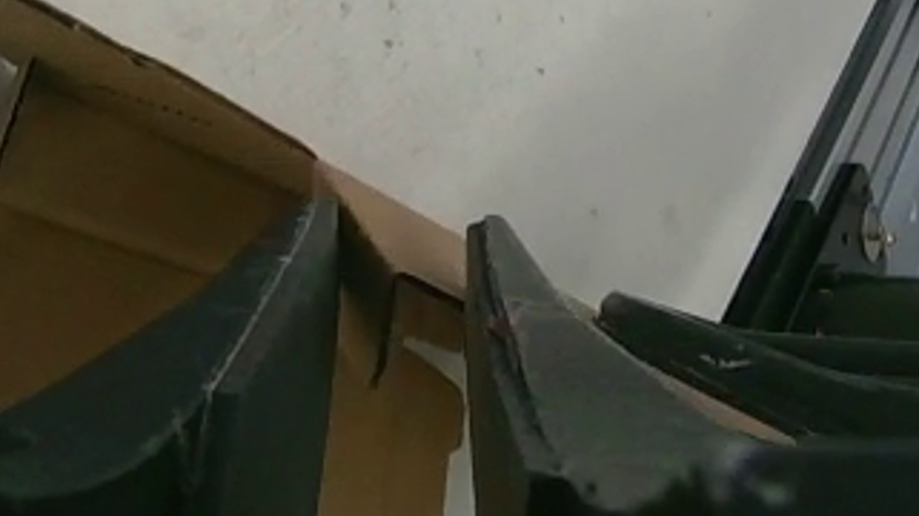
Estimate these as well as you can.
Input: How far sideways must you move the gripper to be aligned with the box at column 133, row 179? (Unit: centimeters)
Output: 5.3 cm left
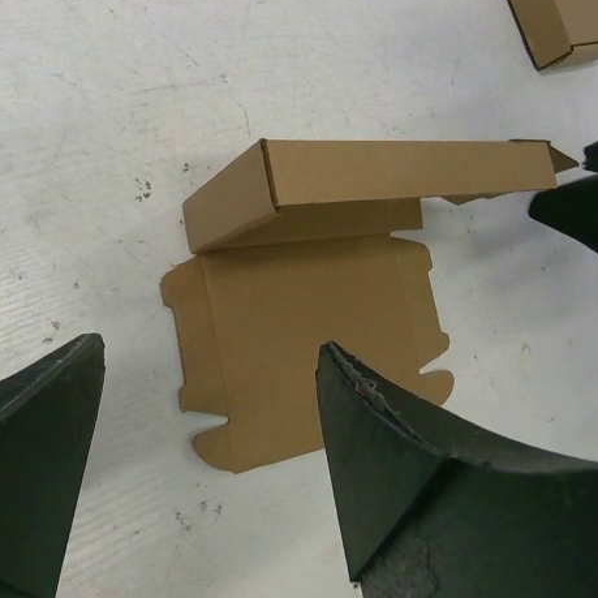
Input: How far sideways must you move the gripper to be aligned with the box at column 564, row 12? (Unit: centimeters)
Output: 24.4 cm right
